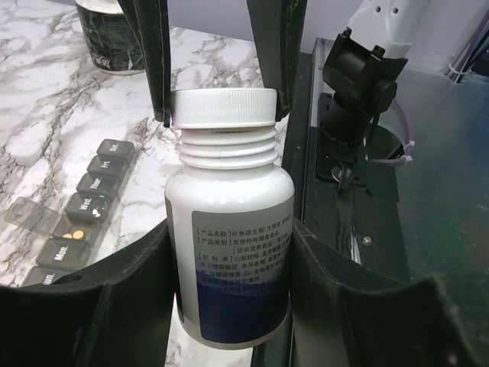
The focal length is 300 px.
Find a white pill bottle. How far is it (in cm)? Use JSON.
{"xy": [229, 228], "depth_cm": 9.7}
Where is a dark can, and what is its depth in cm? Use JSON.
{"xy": [111, 38], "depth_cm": 44.8}
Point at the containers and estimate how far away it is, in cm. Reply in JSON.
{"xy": [76, 218], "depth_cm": 30.7}
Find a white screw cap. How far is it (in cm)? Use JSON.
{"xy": [223, 106], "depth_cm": 9.0}
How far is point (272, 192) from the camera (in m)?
0.10
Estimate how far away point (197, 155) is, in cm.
9.7
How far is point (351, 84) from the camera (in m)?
0.36
